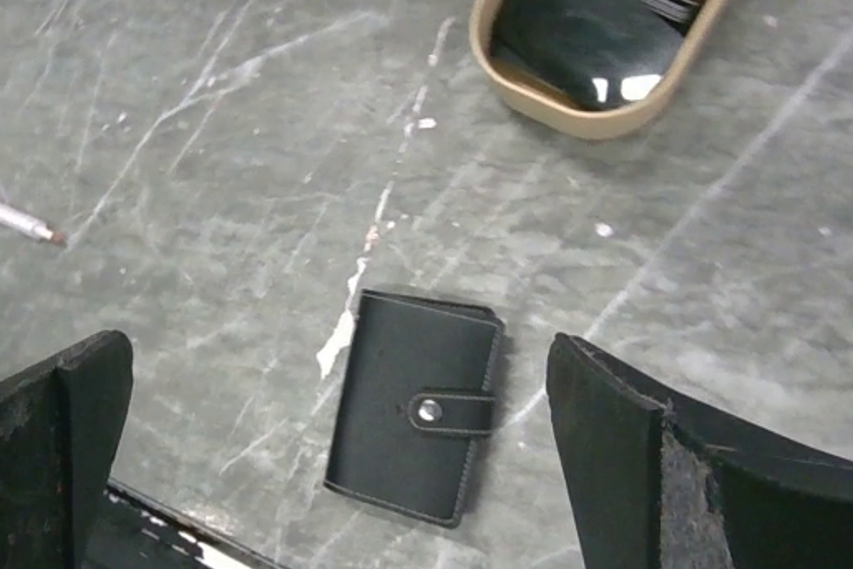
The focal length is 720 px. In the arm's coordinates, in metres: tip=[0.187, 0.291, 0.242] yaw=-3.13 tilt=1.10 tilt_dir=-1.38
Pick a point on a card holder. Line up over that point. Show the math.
Card holder: at (417, 402)
Going straight down, the gripper lands at: (503, 389)
Gap right in the picture ≈ -0.038 m
Gap up in the picture ≈ -0.007 m
Picture right, in the arm's axes = (cos(yaw), sin(yaw)) = (cos(-3.13), sin(-3.13)) = (-1.000, -0.012)
Picture up, in the arm's axes = (-sin(yaw), cos(yaw)) = (0.012, -1.000)
Move = gap right · picture right + gap up · picture up = -0.038 · (-1.000, -0.012) + (-0.007) · (0.012, -1.000) = (0.038, 0.007) m
New position = tip + move = (0.187, 0.291) + (0.038, 0.007) = (0.225, 0.298) m
Length of the move = √(0.038² + 0.007²) = 0.039 m
Lined up before the move (within 0.02 m)? 0.039 ≥ 0.02, so no
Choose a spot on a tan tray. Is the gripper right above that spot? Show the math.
Tan tray: at (525, 93)
Going straight down, the gripper lands at: (503, 389)
Gap right in the picture ≈ 0.023 m
Gap up in the picture ≈ 0.138 m
Picture right, in the arm's axes = (cos(yaw), sin(yaw)) = (cos(-3.13), sin(-3.13)) = (-1.000, -0.012)
Picture up, in the arm's axes = (-sin(yaw), cos(yaw)) = (0.012, -1.000)
Move = gap right · picture right + gap up · picture up = 0.023 · (-1.000, -0.012) + 0.138 · (0.012, -1.000) = (-0.021, -0.138) m
New position = tip + move = (0.187, 0.291) + (-0.021, -0.138) = (0.166, 0.153) m
Length of the move = √((-0.021)² + (-0.138)²) = 0.140 m
Lined up (within 0.02 m)? 0.140 ≥ 0.02, so no
